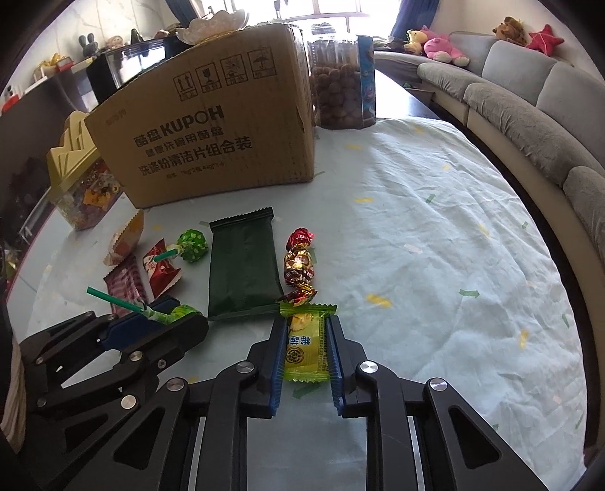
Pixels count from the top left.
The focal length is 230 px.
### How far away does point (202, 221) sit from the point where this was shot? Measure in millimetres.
Around 202 mm.

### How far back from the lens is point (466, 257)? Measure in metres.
0.139 m from the camera.

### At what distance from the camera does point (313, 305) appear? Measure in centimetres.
I'd estimate 12.3 cm.

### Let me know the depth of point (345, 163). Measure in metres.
Roughly 0.225 m.

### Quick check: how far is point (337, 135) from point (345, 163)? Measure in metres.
0.074 m

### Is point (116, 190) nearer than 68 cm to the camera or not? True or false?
true

